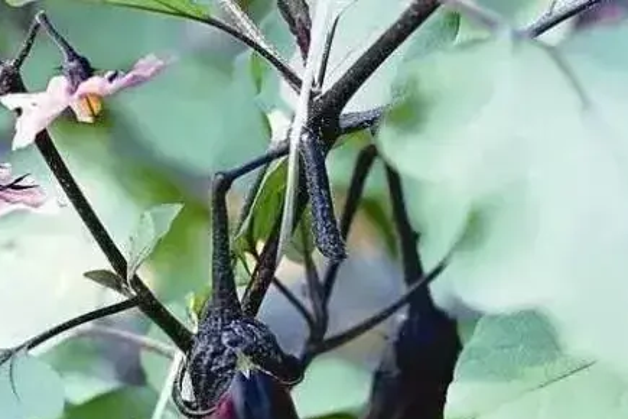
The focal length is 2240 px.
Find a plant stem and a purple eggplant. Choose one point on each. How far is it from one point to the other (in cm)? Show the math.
Plant stem: at (110, 244), depth ≈ 69.9 cm
Purple eggplant: at (406, 380), depth ≈ 85.3 cm
Difference in the image plane ≈ 11.8 cm
Depth difference = 85.3 - 69.9 = 15.4 cm
Total distance = √(difference in the image plane² + depth difference²) = √(11.8² + 15.4²) = 19.4 cm
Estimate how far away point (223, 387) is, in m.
0.685
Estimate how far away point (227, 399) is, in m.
0.683
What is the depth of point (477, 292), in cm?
58.5
